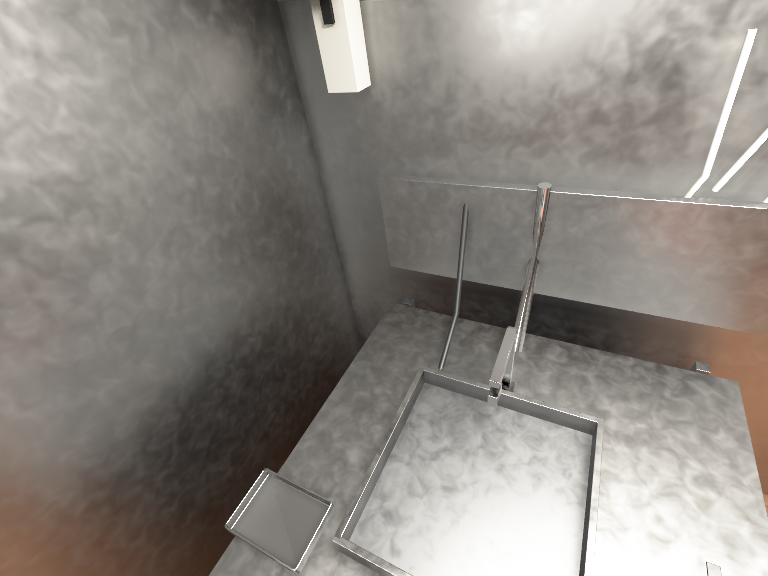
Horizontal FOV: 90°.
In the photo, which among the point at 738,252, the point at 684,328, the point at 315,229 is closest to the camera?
the point at 738,252

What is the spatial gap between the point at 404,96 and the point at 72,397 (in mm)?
1434

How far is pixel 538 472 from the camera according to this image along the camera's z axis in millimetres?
1212

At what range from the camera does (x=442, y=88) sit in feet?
4.453

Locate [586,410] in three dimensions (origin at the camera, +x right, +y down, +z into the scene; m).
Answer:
(0.718, 0.435, 1.360)

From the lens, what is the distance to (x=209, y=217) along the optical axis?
1.340 m

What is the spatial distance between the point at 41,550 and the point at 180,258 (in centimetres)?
89.4

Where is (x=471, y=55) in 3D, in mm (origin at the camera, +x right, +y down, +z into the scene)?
(286, -760, 1254)

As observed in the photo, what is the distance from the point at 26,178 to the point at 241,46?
801 millimetres

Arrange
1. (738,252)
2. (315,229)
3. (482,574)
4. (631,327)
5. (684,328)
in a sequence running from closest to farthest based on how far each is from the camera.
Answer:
1. (482,574)
2. (738,252)
3. (684,328)
4. (631,327)
5. (315,229)

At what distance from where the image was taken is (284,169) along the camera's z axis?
162.4 cm

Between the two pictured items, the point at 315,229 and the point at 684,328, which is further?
the point at 315,229

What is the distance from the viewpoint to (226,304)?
1.483 meters

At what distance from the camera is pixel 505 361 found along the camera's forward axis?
44.04 inches

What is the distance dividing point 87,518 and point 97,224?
886 mm

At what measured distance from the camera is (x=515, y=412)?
138.0 cm

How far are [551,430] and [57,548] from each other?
5.069ft

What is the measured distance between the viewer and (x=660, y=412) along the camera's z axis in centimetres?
131.9

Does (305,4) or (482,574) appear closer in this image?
(482,574)

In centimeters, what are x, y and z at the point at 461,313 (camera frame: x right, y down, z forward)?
(40.5, 13.3, 200.3)

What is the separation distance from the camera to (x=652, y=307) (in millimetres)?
1379

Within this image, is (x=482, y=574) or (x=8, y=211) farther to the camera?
(x=482, y=574)

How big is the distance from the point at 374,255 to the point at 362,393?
768 mm
